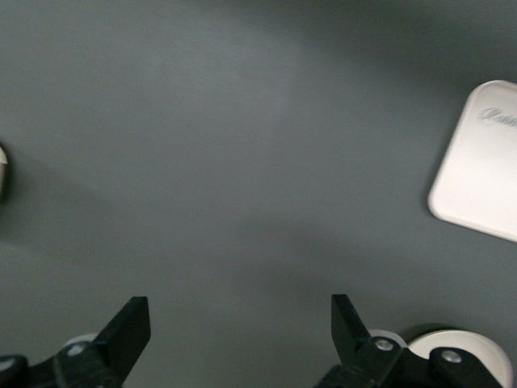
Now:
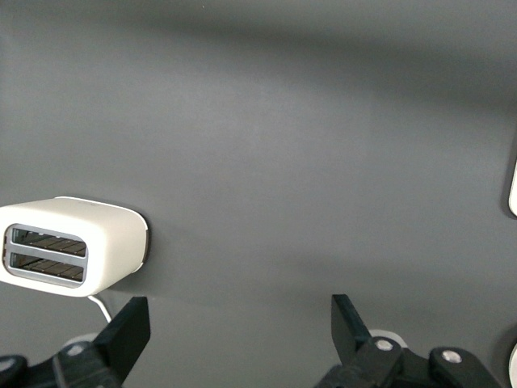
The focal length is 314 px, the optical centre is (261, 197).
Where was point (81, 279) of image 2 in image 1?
out of view
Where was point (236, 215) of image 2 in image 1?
[118, 162]
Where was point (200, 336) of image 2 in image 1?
[64, 297]
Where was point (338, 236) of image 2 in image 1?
[235, 206]
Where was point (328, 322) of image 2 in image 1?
[212, 301]
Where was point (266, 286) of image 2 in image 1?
[146, 251]
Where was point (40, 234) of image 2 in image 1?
out of view
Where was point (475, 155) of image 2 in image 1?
[404, 137]
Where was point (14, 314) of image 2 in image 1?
out of view
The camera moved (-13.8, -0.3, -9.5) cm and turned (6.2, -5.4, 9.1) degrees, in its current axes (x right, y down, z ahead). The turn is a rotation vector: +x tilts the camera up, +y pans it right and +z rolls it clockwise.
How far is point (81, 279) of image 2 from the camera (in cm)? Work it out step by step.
Same point in image 1: out of view, so can't triangulate
Estimated depth ≈ 51.8 cm
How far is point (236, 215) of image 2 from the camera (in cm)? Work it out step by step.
Same point in image 1: (118, 162)
Lens distortion: small
Corrected for the turn = (118, 162) rotated by (-6.2, 5.4, -9.1) degrees = (152, 216)
Parallax in x = 152 - 236 = -84 px
Pixels from centre = 152 - 261 = -109 px
Depth = (focal length * move right - pixels from centre * move ahead) / parallax = (314 * (-13.8) - (-109) * (-9.5)) / (-84) = (-4333.2 - 1035.5) / (-84) = -5368.7 / (-84) = 63.9 cm
